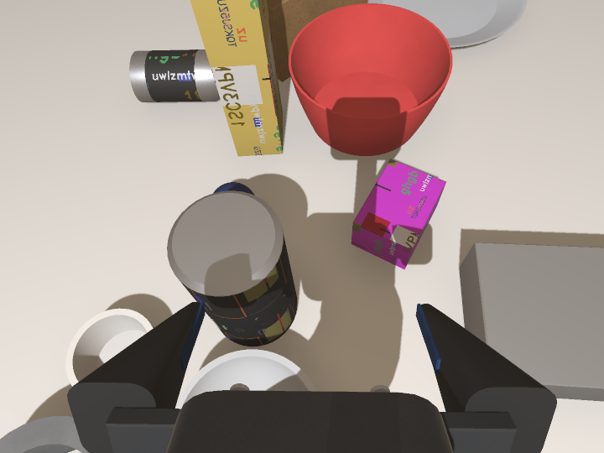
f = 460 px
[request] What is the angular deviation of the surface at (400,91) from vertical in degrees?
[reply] 90
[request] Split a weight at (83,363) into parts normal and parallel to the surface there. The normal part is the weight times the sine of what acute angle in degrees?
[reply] 6
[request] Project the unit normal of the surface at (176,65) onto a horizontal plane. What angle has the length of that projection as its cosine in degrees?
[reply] 69
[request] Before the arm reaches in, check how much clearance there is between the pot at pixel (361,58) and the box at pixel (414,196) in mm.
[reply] 22
